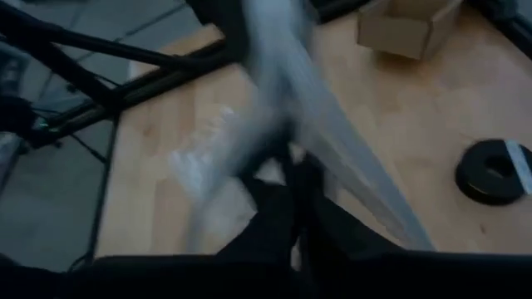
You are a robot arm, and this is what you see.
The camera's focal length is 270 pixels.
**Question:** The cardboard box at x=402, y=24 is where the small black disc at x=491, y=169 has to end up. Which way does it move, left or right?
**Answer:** left

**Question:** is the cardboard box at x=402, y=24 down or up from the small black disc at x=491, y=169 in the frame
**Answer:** up

